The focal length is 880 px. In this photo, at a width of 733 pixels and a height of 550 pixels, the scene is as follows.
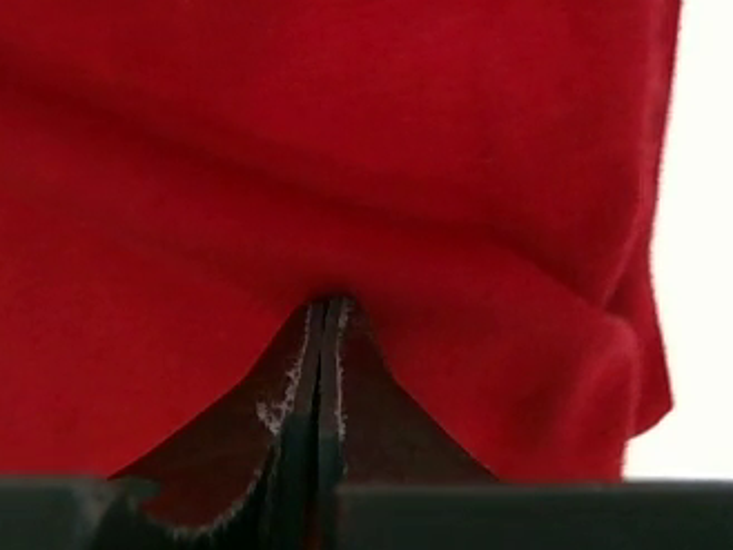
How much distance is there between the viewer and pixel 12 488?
35 millimetres

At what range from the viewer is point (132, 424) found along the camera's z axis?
0.579ft

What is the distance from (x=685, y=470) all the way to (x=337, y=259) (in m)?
0.12

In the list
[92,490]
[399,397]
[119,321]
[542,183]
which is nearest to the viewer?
[92,490]

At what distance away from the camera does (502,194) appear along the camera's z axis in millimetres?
150

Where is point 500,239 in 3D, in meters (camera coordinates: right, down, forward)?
(0.023, -0.006, 0.152)

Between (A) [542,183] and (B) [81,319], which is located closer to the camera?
(A) [542,183]

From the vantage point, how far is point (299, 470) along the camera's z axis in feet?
0.28

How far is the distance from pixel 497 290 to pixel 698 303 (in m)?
0.08

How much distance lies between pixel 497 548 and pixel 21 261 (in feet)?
0.50

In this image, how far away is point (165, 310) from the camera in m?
0.17

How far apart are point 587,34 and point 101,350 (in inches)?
4.24

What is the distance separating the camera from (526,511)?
0.03m

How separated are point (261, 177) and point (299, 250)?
0.01m

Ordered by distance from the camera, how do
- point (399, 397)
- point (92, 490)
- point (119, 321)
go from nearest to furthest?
point (92, 490) < point (399, 397) < point (119, 321)

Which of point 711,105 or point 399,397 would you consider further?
point 711,105

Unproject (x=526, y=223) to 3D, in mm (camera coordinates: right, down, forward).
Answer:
(27, -9, 151)

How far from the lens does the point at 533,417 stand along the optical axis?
163 mm

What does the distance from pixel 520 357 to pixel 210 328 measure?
5.7 centimetres

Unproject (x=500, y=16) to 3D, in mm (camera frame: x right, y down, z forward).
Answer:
(22, -43, 144)

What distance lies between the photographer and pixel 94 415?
0.18 metres

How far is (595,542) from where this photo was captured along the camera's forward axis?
0.110 ft
